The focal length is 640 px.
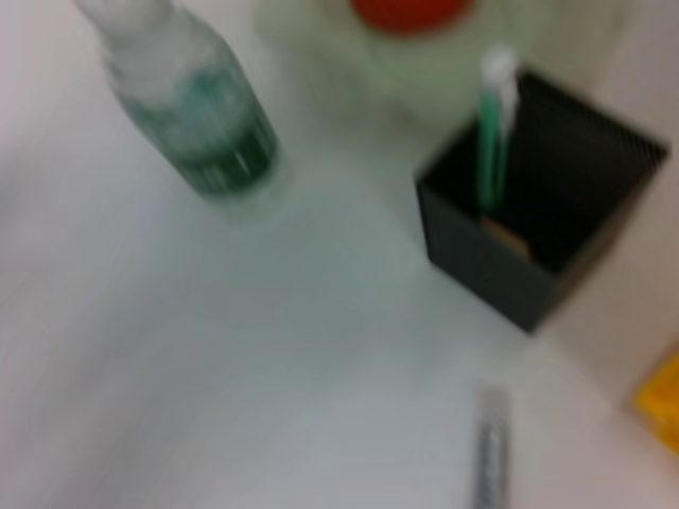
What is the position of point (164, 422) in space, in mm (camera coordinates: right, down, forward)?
(-97, 89, 346)

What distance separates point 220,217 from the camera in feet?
1.27

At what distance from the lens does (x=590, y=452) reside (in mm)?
308

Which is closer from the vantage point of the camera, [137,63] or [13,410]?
[137,63]

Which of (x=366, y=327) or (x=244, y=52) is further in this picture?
(x=244, y=52)

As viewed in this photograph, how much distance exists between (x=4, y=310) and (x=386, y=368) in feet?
0.76

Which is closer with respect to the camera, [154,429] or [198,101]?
[198,101]

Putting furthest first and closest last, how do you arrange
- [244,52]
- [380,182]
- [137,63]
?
1. [244,52]
2. [380,182]
3. [137,63]

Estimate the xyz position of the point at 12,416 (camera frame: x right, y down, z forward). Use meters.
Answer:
(-0.186, 0.089, 0.361)

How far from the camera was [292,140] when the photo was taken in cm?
39.9

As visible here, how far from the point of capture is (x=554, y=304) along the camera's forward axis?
0.988 ft

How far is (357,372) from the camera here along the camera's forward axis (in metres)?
0.34

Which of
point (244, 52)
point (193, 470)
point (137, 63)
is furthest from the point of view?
point (244, 52)

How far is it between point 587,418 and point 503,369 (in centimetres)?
4.5

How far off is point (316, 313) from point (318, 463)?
79 mm

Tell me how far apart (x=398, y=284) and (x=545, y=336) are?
0.08 m

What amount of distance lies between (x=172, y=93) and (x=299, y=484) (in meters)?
0.20

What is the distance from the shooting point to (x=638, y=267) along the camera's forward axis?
1.103ft

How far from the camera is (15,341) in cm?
37.8

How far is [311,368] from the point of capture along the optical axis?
34.4cm

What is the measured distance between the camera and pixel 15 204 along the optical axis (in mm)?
416

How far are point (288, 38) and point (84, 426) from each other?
27.0 cm

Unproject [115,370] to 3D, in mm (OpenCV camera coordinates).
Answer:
(-129, 64, 361)
